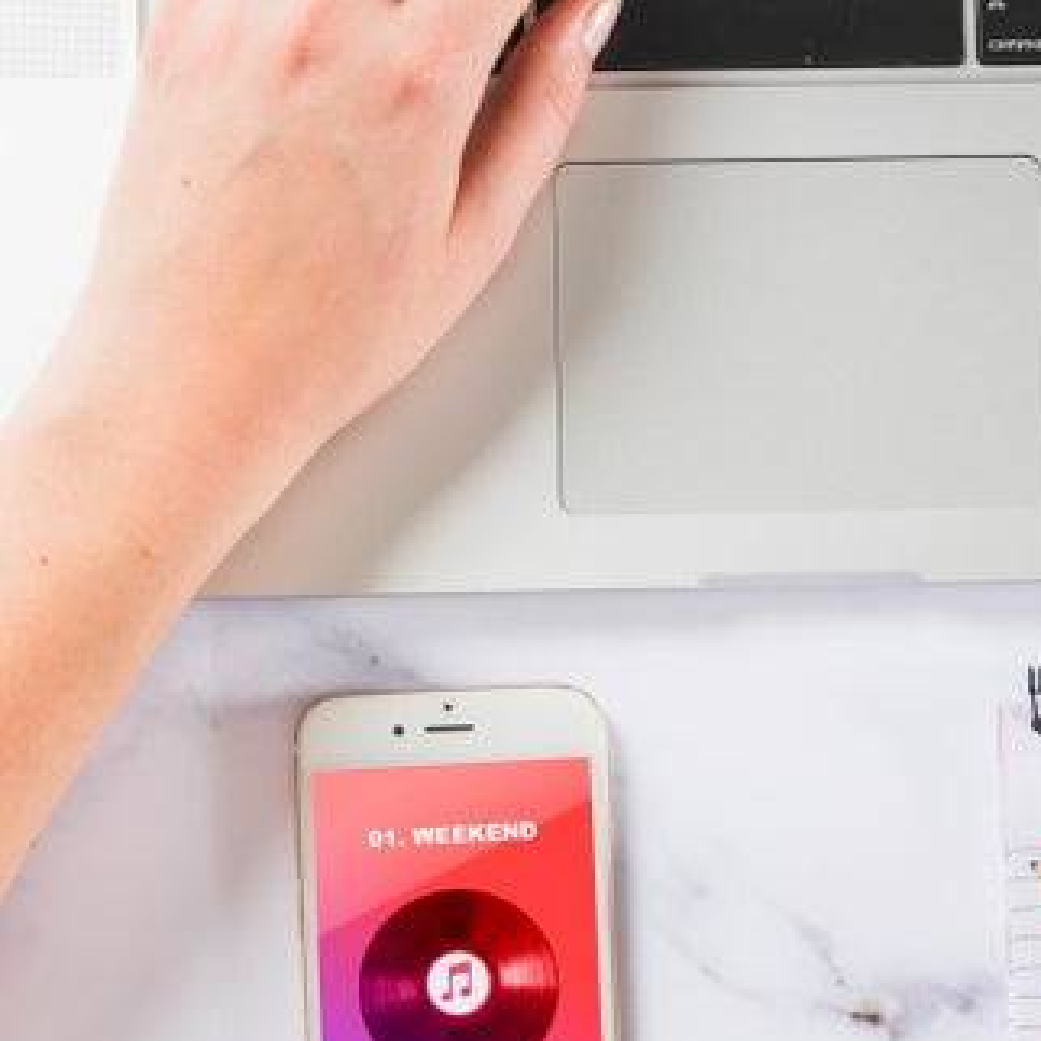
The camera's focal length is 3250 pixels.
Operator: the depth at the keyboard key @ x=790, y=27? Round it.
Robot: It's roughly 69 centimetres from the lens.
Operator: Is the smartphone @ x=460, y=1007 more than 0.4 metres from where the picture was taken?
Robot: yep
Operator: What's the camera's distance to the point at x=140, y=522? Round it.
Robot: Looks like 66 centimetres.
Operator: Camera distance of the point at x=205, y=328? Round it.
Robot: It's about 67 centimetres away.
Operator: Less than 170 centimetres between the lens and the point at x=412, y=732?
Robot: yep
